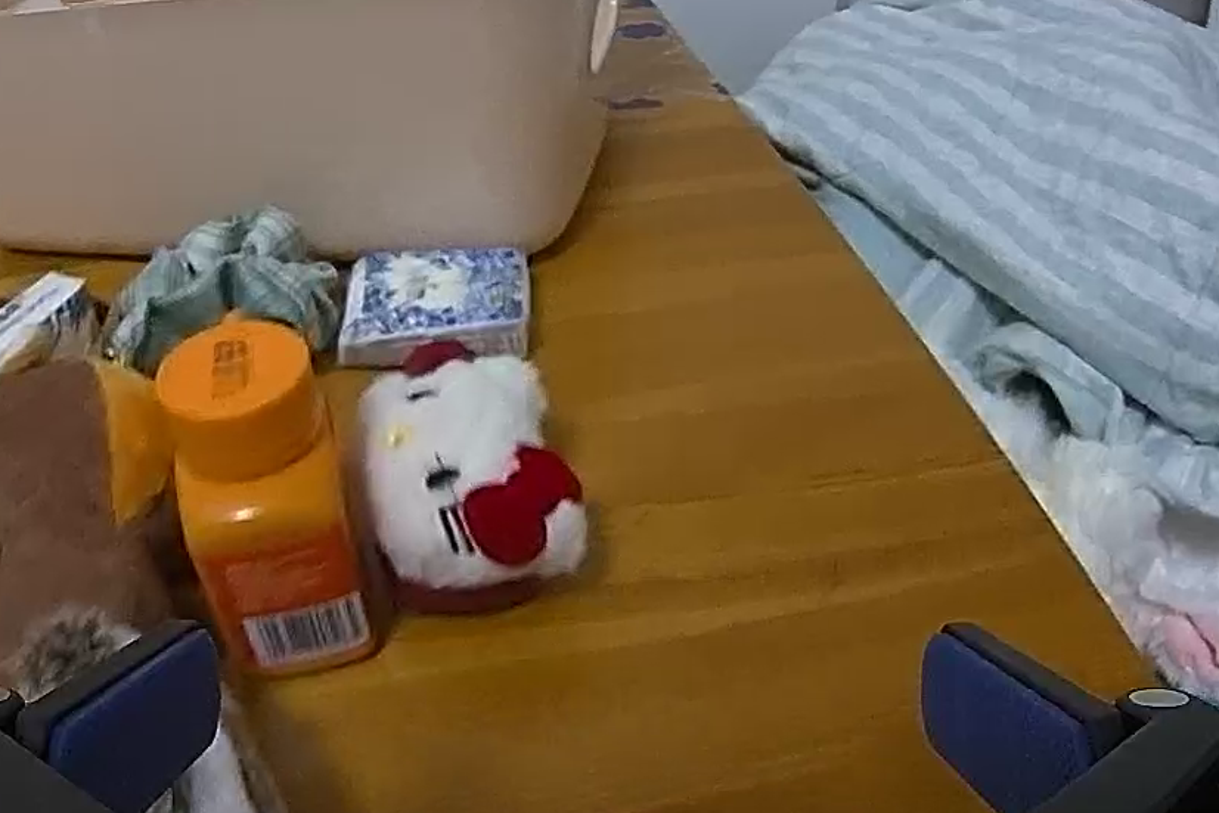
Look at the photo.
Question: Was the camera aimed too far left to have the beige plastic bin at (284, 95) centred?
Answer: no

Question: Does the orange bottle at (267, 506) fall short of being as close to the camera as the blue-patterned packet at (436, 303)?
Answer: no

Question: To carry something from the red bow over to the orange bottle at (267, 506), which direction in the camera image does the arm travel, right or left?
Answer: left

Question: If the photo were rotated 180 degrees, which side of the orange bottle at (267, 506) would the red bow be on, right or left?
Answer: left

Question: To protect a centred gripper from the beige plastic bin at (284, 95), on which side should a bumper pad go, right or left?
Answer: left

Question: If the blue-patterned packet at (436, 303) gets picked up only if it is not farther from the camera than the orange bottle at (267, 506), does the blue-patterned packet at (436, 303) get picked up?
Answer: no

